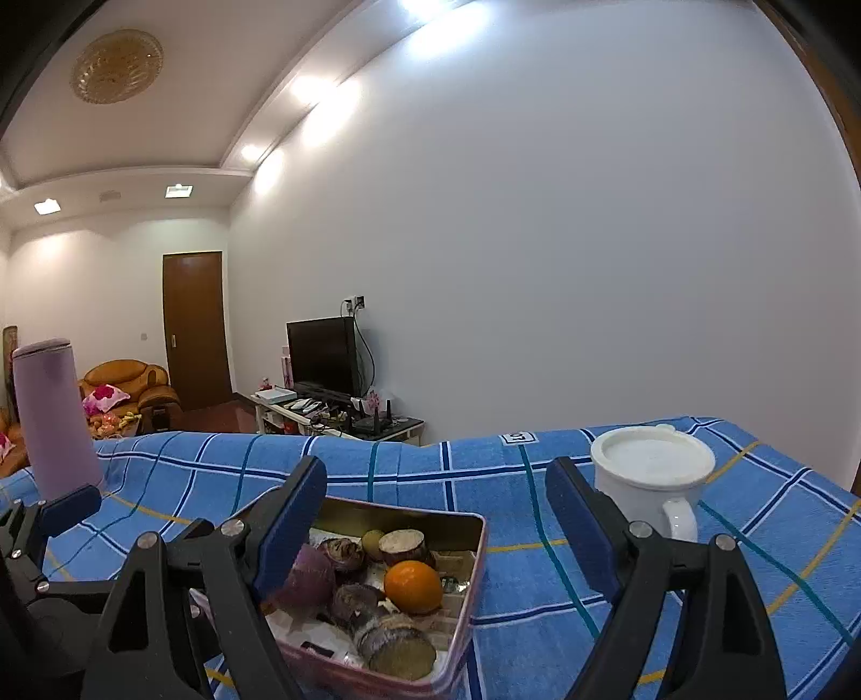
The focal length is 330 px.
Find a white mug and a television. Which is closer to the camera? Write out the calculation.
White mug: at (653, 472), depth ~ 17.6 cm
Television: at (324, 361), depth ~ 194.6 cm
Comparison: 17.6 < 194.6
Closer to the camera: white mug
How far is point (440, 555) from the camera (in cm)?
24.3
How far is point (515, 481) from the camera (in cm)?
29.4
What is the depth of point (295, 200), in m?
2.310
